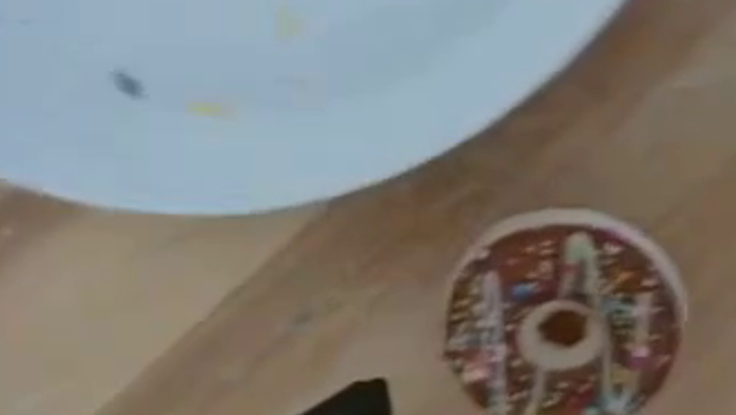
Prompt: How far away from the viewer does the point at (355, 224) sit in inches? Round it.
Response: About 6 in

Prompt: So is the point at (487, 146) further from the camera than 14 in, would you say?
Response: No

Prompt: Please tell me the depth of the tiny brown donut @ (565, 324) as seen from the camera. Measure in inches. Round it.
Response: About 6 in

Prompt: Need depth of the point at (253, 97) from the camera. Measure in inches. Round it.
Response: About 6 in

Prompt: What distance separates the point at (636, 275) from the camera in inches? Round it.
Response: About 5 in

Prompt: I need the actual distance from the point at (355, 224) to the tiny brown donut @ (565, 324), not the on-screen one. Measure in inches. Round it.
Response: About 2 in

Prompt: At what distance from the camera does the point at (322, 85) appear in inches? Round it.
Response: About 5 in

